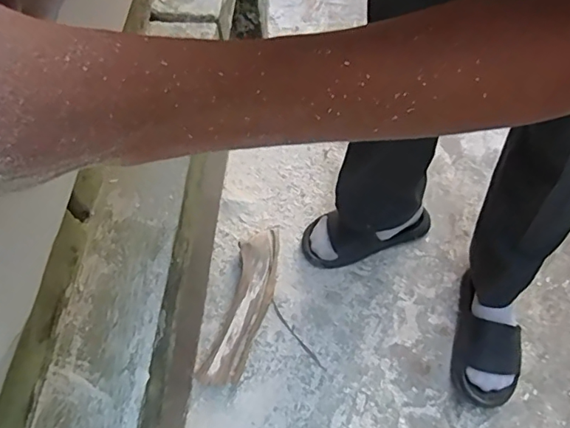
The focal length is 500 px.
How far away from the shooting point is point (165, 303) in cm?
50.2

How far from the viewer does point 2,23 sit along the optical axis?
163 millimetres

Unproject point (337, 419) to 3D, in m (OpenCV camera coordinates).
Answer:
(0.096, 0.374, 0.912)

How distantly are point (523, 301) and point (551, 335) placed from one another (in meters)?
0.08

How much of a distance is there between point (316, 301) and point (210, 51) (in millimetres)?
869

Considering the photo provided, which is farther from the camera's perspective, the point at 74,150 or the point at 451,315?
the point at 451,315

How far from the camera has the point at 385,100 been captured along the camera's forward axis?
8.41 inches

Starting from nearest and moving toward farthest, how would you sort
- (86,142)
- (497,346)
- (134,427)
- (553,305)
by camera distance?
(86,142) → (134,427) → (497,346) → (553,305)

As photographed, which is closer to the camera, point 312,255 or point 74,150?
point 74,150

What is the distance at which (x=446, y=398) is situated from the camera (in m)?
0.93

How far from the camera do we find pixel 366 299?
3.328 ft

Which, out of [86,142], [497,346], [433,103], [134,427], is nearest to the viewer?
[86,142]

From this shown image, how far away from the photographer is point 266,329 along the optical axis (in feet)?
3.20

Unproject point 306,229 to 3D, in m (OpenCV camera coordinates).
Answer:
(0.046, 0.033, 1.084)

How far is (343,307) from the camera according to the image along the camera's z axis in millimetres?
1008

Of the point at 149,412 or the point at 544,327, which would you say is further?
the point at 544,327

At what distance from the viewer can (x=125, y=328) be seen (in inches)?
18.60

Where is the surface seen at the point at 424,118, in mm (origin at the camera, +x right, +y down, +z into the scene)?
(63, -43, 226)

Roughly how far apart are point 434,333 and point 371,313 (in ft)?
0.41

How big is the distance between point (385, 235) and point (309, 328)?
0.24m

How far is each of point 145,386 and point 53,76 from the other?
0.35 meters

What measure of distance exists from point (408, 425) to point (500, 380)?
18.4cm

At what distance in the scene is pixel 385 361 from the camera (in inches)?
37.87
